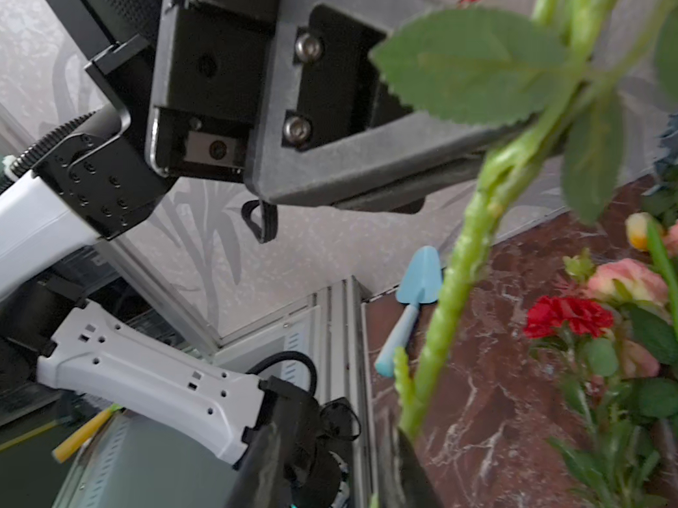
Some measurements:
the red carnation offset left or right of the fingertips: right by 0.206m
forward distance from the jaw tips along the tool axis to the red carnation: 0.251m
